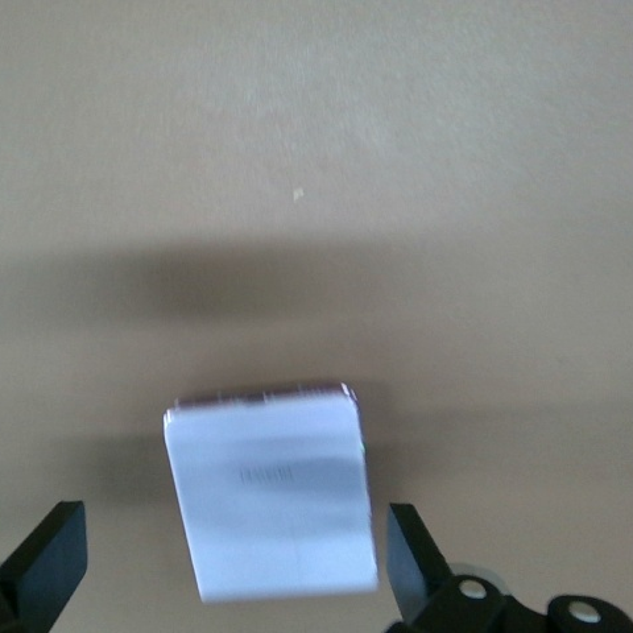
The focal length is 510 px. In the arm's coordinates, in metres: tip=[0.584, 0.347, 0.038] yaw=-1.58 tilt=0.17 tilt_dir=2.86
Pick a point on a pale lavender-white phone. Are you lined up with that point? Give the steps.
Pale lavender-white phone: pixel (268, 495)
Going straight down, the gripper lands at: (245, 466)
Error right in the picture ≈ 0.009 m
Error up in the picture ≈ -0.013 m
Picture right, in the arm's axes = (cos(yaw), sin(yaw)) = (cos(-1.58), sin(-1.58)) = (-0.009, -1.000)
Picture up, in the arm's axes = (-sin(yaw), cos(yaw)) = (1.000, -0.009)
Move = error right * picture right + error up * picture up = 0.009 * (-0.009, -1.000) + (-0.013) * (1.000, -0.009) = (-0.013, -0.009) m
New position = tip + move = (0.584, 0.347) + (-0.013, -0.009) = (0.571, 0.338) m
Distance to move = sqrt((-0.013)^2 + (-0.009)^2) = 0.016 m
Lined up (within 0.02 m)? 0.016 < 0.02, so yes
